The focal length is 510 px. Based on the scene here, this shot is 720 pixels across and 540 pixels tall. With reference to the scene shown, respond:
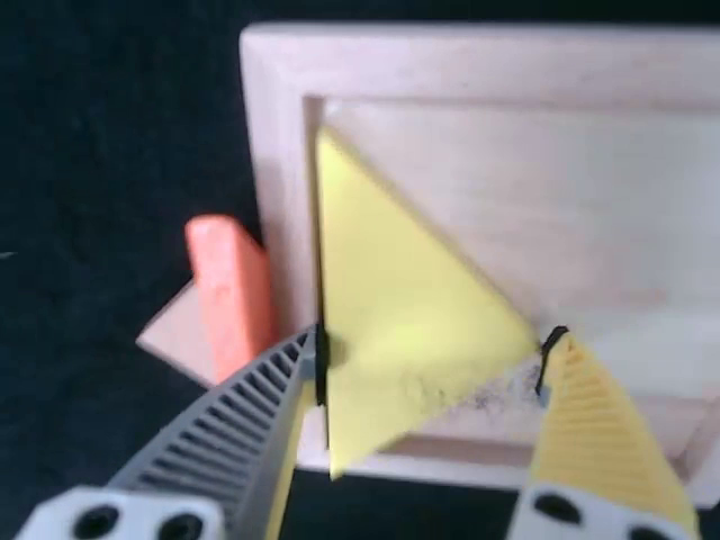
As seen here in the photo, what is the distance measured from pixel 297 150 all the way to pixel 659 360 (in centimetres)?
10.1

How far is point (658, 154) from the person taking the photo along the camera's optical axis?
98 mm

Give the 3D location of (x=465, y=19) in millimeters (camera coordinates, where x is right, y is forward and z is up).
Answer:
(20, 88, 42)

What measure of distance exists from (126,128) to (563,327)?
0.341 ft

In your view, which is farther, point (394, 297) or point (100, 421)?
point (100, 421)

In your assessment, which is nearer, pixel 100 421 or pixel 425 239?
pixel 425 239

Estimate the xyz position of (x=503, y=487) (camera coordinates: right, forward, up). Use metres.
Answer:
(0.050, 0.164, -0.071)

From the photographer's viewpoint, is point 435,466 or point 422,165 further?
point 435,466

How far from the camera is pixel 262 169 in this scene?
10.4 centimetres

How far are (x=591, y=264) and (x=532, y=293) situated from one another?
0.014 meters

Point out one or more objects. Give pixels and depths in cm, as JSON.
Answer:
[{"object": "inner wall", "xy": [309, 203], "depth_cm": 10.8}, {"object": "large yellow triangle", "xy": [394, 339], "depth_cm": 12.5}]

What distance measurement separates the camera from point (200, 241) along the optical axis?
98 millimetres

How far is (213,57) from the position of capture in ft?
0.304

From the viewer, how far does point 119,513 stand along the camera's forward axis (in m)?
0.070

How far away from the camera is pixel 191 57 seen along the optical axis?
0.305 ft

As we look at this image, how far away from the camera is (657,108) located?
93 millimetres

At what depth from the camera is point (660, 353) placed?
125 millimetres

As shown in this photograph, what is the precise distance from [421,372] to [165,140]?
0.081 meters
